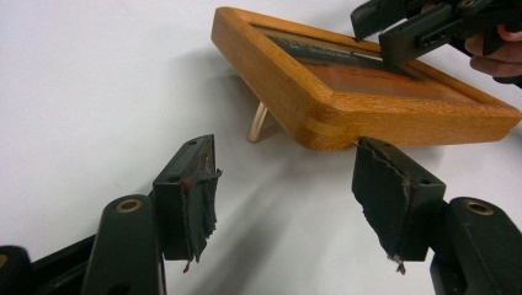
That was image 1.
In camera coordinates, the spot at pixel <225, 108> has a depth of 17.5 centimetres.
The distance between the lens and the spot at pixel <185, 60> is 19.0 centimetres.
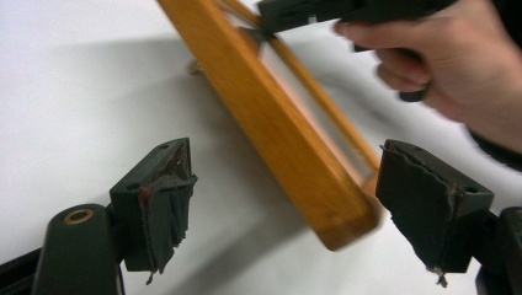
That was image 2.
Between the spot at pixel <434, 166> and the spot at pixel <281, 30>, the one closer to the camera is the spot at pixel <434, 166>.
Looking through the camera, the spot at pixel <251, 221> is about 15.3 centimetres away.
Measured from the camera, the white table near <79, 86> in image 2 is 16.6 centimetres away.
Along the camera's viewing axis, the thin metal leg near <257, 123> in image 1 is 15.9 centimetres out.
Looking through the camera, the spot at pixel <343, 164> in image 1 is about 17.6 centimetres away.
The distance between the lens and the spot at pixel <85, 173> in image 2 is 13.7 centimetres.
